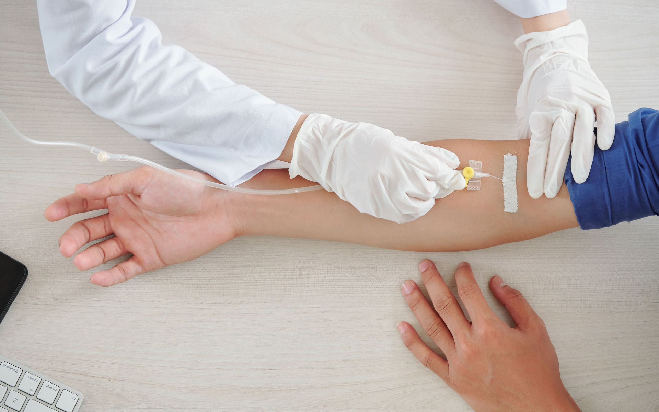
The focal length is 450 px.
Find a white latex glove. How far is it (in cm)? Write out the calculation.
Position in the image: (561, 107)
Edge pixels: (557, 192), (559, 27)
Apparent span = √((559 - 557)² + (192 - 27)²) = 165 px
True span ≈ 18.5 cm
Depth = focal length · true span / apparent span = 450 · 18.5 / 165 = 50.5 cm
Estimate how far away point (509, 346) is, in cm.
51.5
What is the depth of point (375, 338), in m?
0.55
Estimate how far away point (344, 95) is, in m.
0.57
